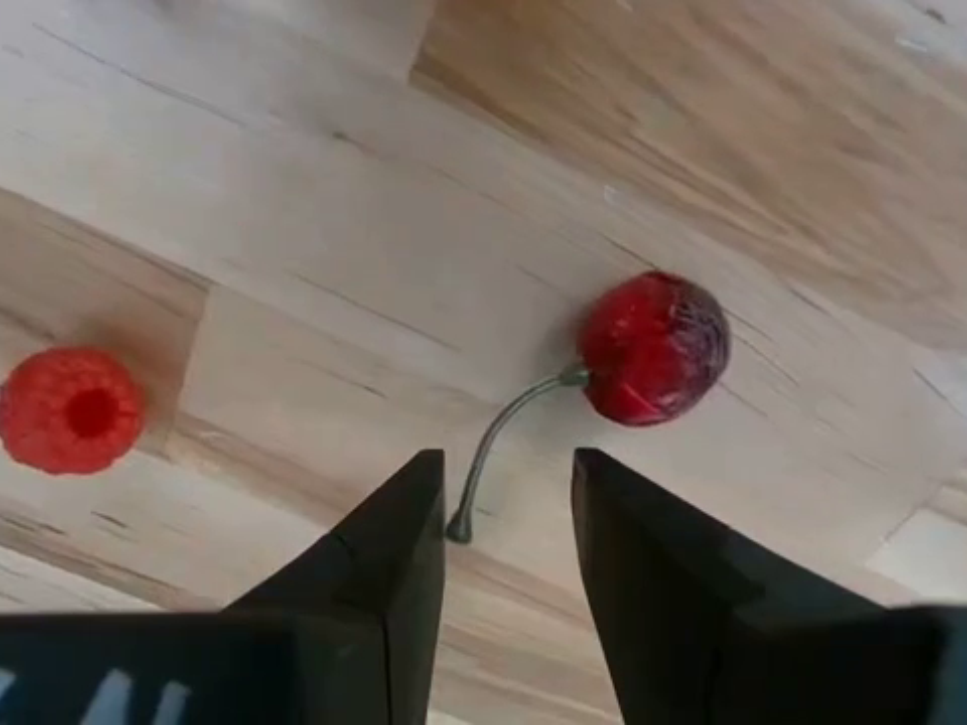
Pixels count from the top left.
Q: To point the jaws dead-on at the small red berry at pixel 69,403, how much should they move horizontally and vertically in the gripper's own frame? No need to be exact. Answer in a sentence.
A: The lateral and vertical move bringing the gripper in line with the small red berry at pixel 69,403 is 8 cm to the left and 1 cm up.
